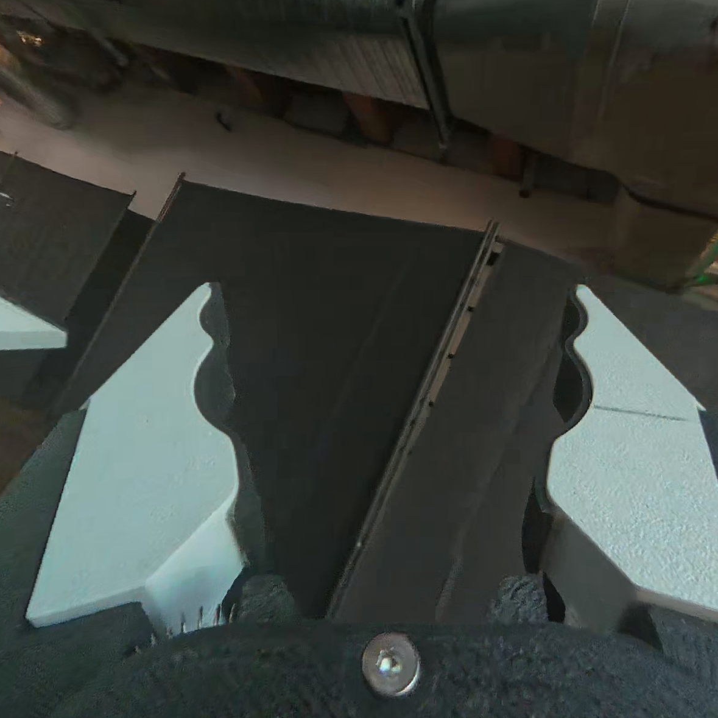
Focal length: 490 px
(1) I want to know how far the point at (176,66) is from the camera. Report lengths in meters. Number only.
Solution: 4.839
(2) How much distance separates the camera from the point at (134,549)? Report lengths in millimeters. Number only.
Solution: 70
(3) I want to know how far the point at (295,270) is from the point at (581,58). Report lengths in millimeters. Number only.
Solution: 1242
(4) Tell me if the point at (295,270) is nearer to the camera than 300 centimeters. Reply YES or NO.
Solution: YES.
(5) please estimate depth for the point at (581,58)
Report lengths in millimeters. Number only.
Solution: 1544
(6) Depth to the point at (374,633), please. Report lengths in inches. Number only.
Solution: 2.2
